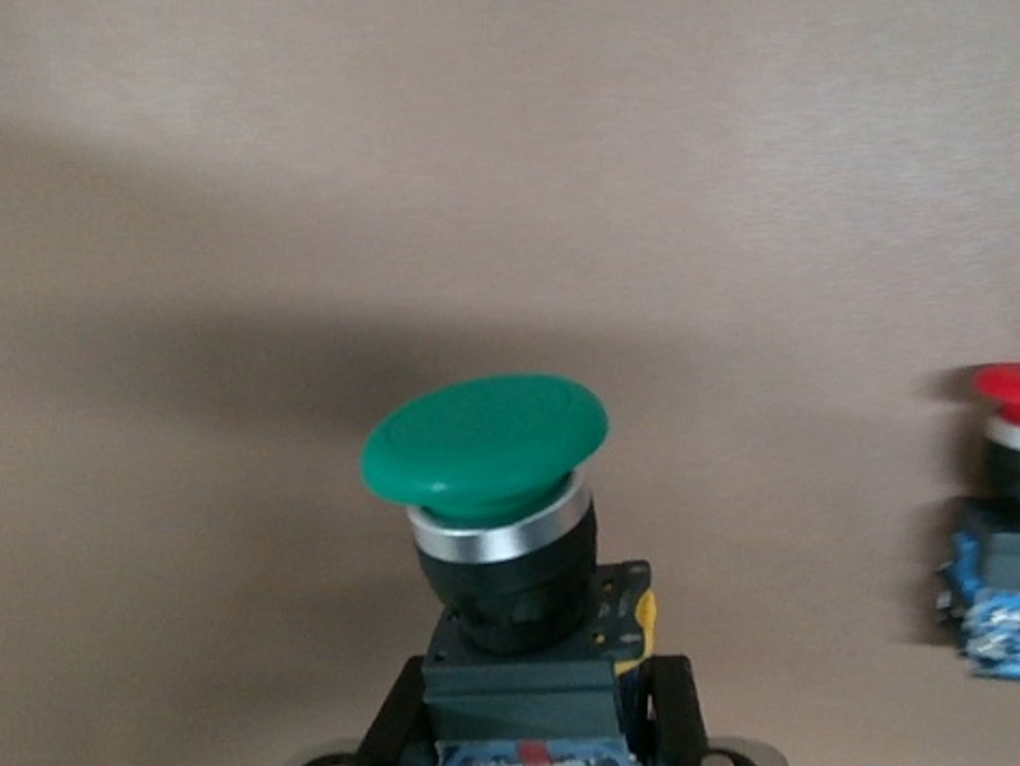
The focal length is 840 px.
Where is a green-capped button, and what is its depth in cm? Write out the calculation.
Pixel: (474, 452)
Edge pixels: (366, 479), (608, 425)
Size in pixels = √((608 − 366)² + (479 − 425)²) = 248 px
Physical size ≈ 3.6 cm
Distance from the camera = focal length × physical size / size in pixels = 840 × 3.6 / 248 = 12.2 cm
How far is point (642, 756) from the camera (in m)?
0.135
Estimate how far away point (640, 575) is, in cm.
14.3
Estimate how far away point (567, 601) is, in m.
0.128
